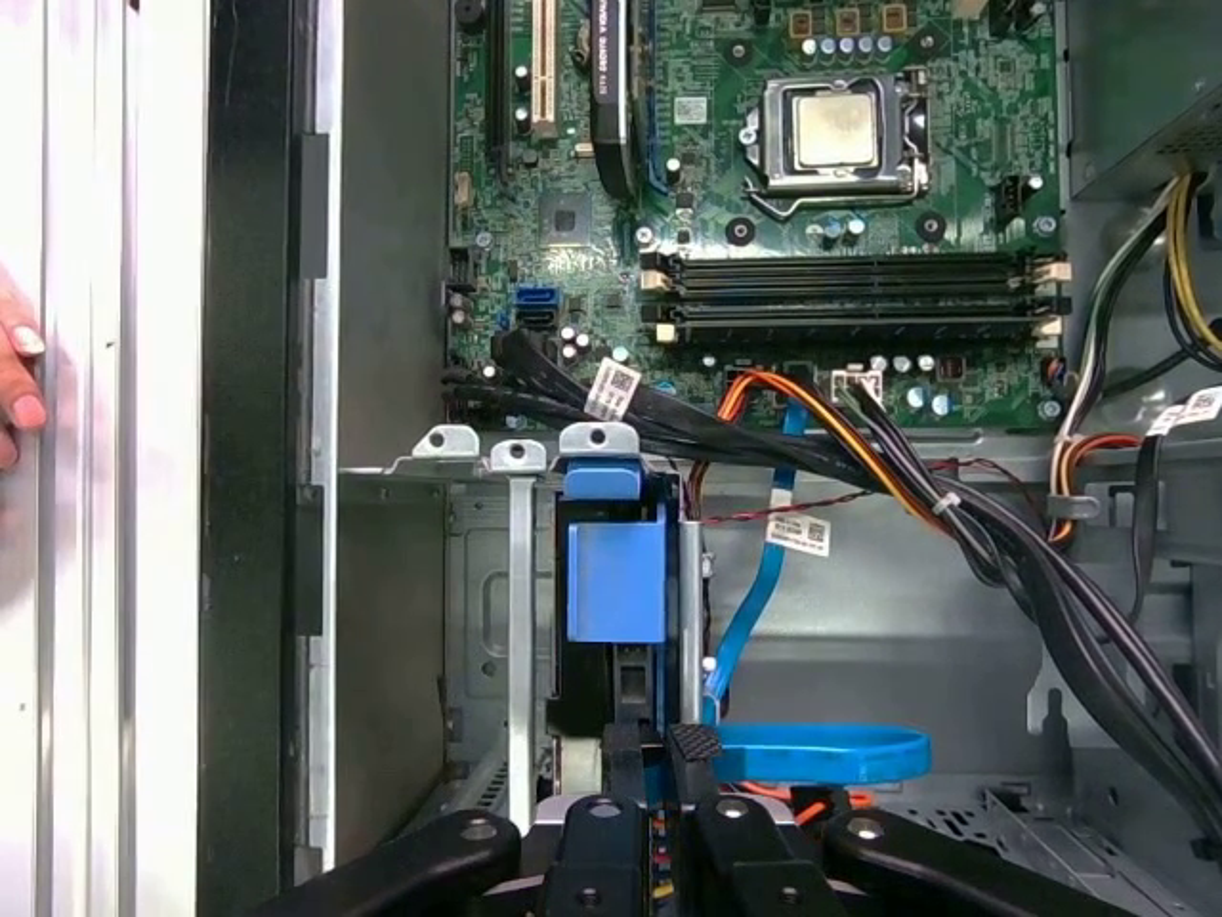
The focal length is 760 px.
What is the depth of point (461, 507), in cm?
32.5
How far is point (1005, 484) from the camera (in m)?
0.302
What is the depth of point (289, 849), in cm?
15.6
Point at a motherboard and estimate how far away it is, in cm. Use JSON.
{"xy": [808, 190], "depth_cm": 30.3}
